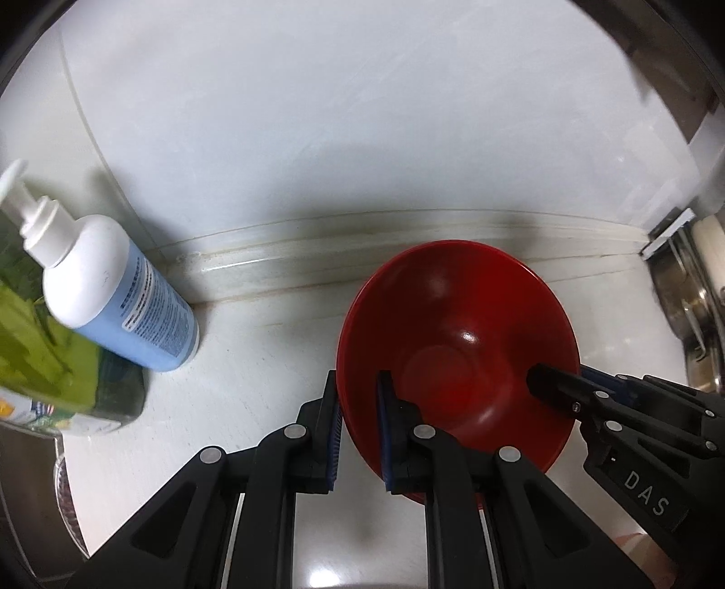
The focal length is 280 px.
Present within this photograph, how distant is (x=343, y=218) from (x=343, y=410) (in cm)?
13.6

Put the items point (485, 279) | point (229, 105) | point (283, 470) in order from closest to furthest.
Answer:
point (283, 470), point (229, 105), point (485, 279)

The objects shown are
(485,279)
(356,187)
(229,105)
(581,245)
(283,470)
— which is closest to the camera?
(283,470)

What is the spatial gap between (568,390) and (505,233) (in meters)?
0.17

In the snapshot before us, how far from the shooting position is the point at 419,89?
0.11m

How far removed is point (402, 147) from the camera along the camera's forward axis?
14.2 centimetres

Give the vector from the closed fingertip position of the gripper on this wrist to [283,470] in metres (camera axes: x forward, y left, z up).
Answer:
(-0.071, 0.019, -0.006)

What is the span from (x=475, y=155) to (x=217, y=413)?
0.839ft

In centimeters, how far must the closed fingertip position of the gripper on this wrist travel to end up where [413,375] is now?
3.9

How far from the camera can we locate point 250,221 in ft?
0.56

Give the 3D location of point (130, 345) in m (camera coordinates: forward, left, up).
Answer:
(0.119, 0.131, -0.022)

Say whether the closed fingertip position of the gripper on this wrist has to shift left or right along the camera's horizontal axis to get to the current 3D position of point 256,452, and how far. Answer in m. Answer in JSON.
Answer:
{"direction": "left", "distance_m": 0.027}

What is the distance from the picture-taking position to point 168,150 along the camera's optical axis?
4.04 inches

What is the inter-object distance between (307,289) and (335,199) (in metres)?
0.08

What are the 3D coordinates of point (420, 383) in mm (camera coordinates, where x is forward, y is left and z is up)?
(152, -35, -43)

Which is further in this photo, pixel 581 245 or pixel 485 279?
pixel 581 245

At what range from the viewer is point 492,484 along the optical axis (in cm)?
5.8

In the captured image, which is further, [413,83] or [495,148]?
[495,148]

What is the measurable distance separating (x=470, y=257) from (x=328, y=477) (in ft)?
0.39

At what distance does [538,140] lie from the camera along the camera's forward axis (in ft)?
0.46

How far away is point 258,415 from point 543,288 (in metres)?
0.20

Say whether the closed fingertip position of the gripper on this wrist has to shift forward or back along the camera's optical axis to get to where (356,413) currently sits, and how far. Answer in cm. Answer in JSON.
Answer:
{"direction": "back", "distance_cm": 2.8}

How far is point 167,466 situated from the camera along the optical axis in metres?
0.15

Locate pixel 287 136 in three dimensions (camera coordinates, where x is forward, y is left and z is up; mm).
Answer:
(121, 37, 89)

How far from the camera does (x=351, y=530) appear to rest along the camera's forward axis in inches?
5.91

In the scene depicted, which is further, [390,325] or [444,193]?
[444,193]

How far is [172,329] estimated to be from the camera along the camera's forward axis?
0.464ft
